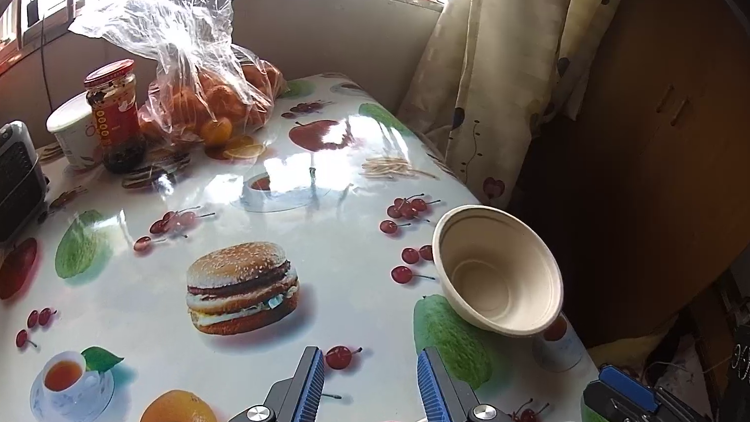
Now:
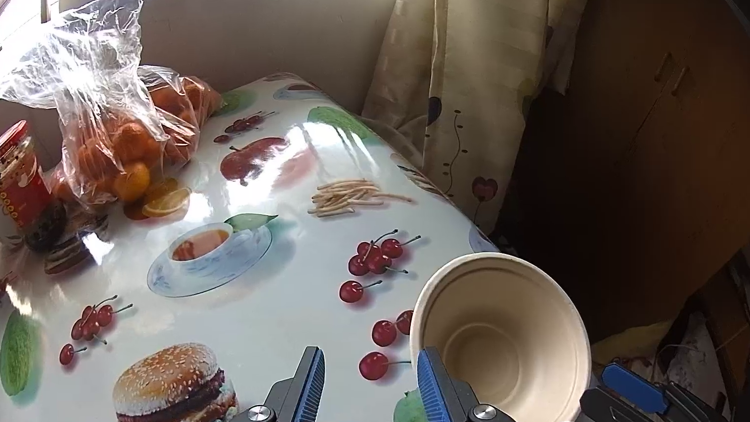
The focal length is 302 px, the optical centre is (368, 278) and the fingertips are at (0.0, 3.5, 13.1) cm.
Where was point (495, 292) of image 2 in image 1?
[491, 236]
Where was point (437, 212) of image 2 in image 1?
[455, 188]
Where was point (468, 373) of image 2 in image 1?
[469, 293]
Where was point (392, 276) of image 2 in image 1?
[418, 222]
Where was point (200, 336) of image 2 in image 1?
[273, 238]
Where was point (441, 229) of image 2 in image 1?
[456, 199]
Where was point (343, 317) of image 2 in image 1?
[381, 242]
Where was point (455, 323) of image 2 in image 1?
[459, 256]
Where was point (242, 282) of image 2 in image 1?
[306, 209]
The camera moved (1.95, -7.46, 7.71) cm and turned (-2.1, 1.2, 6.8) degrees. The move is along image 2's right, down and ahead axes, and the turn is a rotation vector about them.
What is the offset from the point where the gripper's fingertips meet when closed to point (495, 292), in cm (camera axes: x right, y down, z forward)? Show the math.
Same point in image 1: (491, 236)
Lens distortion: too large to triangulate
Depth ≈ 20.1 cm
Right of the camera ≈ 9.1 cm
Down from the camera ≈ 1.0 cm
From the fingertips = (right, down, depth) − fingertips = (9.1, 1.0, 20.1) − (0.0, 3.5, 13.1) = (9.1, -2.5, 7.0) cm
Would the fingertips close on that exact spot? no
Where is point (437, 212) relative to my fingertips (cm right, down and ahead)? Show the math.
Same point in image 1: (455, 188)
Lens distortion: too large to triangulate
Depth ≈ 27.5 cm
Right of the camera ≈ 6.6 cm
Down from the camera ≈ -6.2 cm
From the fingertips = (right, down, depth) − fingertips = (6.6, -6.2, 27.5) − (0.0, 3.5, 13.1) = (6.6, -9.7, 14.4) cm
Would the fingertips close on that exact spot? no
